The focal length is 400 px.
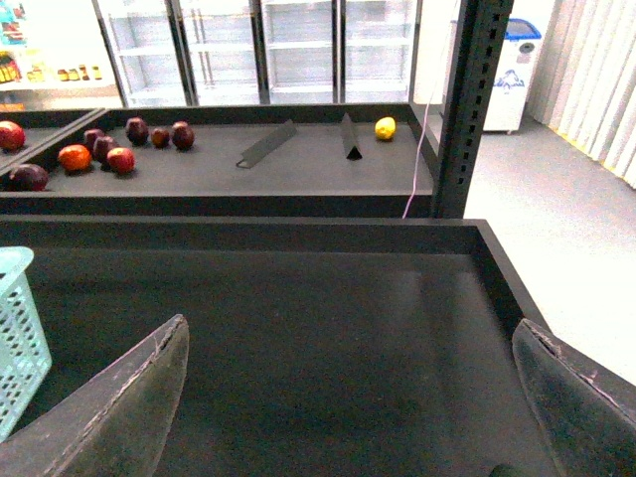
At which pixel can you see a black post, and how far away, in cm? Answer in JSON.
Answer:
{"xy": [467, 108], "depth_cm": 67.3}

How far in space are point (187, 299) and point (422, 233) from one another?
46.6 centimetres

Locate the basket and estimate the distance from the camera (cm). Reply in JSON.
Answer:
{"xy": [19, 328], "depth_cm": 49.4}

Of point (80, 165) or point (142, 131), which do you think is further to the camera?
point (142, 131)

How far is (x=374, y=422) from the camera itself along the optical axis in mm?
505

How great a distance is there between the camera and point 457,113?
69.6 cm

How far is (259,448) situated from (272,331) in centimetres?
19.5

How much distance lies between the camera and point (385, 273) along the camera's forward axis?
2.495 feet

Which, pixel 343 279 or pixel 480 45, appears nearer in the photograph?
pixel 480 45

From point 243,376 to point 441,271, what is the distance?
419 millimetres

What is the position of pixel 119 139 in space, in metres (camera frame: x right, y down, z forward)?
(-0.726, -0.379, 1.438)

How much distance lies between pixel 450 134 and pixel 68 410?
29.64 inches

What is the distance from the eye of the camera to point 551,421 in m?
0.09

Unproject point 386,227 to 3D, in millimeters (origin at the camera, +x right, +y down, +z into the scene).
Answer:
(134, -32, 785)

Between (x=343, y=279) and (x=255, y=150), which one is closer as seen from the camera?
(x=343, y=279)

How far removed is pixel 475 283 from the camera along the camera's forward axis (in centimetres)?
73.1

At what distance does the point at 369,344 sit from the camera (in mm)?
615

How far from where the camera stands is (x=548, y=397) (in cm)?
8.6

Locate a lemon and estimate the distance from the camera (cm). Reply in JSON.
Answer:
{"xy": [384, 129], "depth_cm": 132.7}

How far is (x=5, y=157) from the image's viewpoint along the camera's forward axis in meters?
1.32
